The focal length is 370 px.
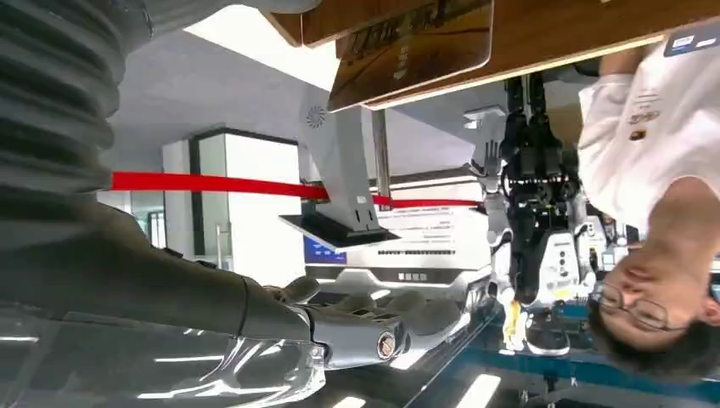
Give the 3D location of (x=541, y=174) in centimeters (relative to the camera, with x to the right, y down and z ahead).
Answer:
(95.2, -16.8, 192.5)

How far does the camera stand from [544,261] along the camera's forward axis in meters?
1.834

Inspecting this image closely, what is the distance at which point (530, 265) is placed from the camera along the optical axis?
72.83 inches

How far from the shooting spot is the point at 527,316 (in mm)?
1975

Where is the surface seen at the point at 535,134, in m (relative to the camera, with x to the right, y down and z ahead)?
(0.930, -0.381, 1.943)

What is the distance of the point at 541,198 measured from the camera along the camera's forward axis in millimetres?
1886

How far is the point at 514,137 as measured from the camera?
1936 millimetres

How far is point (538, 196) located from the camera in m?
1.888

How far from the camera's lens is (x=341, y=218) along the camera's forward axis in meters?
1.425

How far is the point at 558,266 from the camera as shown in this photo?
1.844 m

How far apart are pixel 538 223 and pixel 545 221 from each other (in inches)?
1.52

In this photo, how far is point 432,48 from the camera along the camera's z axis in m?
0.120

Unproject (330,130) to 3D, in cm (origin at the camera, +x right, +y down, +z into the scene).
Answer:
(-11.4, -29.6, 143.6)
